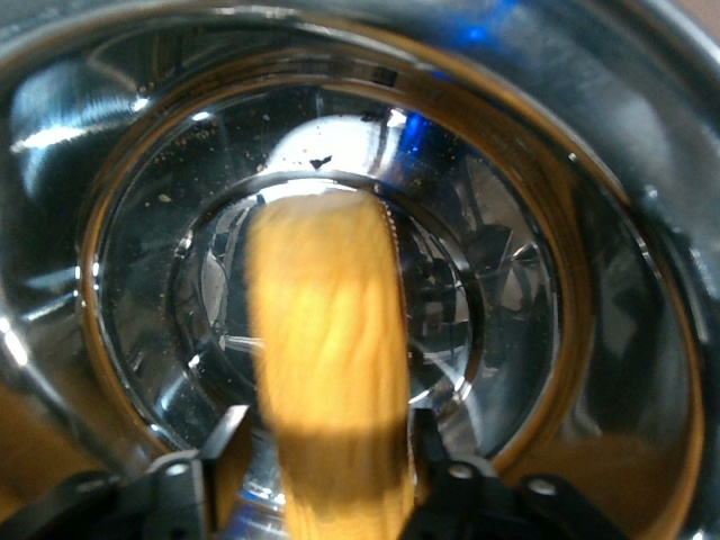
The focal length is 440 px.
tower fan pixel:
Not found.
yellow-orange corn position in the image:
(326, 338)
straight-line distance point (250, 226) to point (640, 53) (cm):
16
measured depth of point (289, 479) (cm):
15
